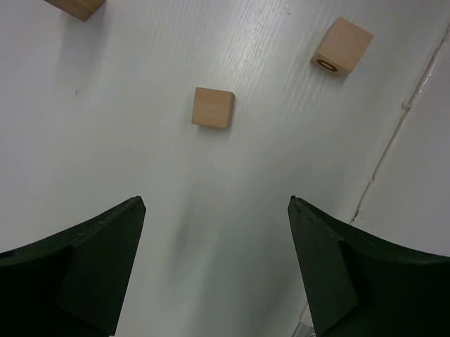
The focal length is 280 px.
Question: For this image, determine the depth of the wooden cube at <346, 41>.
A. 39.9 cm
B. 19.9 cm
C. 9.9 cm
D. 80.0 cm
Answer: B. 19.9 cm

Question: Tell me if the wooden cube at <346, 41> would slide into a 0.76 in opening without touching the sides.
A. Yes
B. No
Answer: B. No

